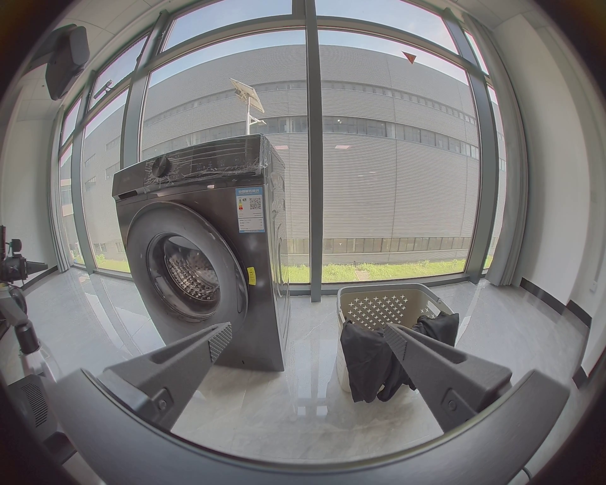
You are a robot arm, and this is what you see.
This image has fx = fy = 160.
What is the depth value of the point at (320, 241) (centimetres)? Return JSON.
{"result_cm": 93.5}

I wonder if the point at (330, 288) is further away from the camera than the point at (326, 330). Return JSON.
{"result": true}

what depth is the point at (324, 148) at
Answer in centimetres. Return JSON.
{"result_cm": 91.1}

distance the point at (399, 115) and the point at (416, 200)
Answer in centimetres. Return JSON.
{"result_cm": 59.3}

need distance the point at (330, 288) to the point at (293, 142)
Answer in centimetres. Return JSON.
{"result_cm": 99.6}

Length of the straight line joining the point at (320, 241) and the point at (324, 148) (centimetres)? Return JSON.
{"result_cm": 56.9}

Estimate the distance between the camera and the point at (416, 200). Answer in centimetres. Return JSON.
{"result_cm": 99.6}

depth of the point at (293, 142)
Answer in centimetres. Return JSON.
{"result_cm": 90.0}

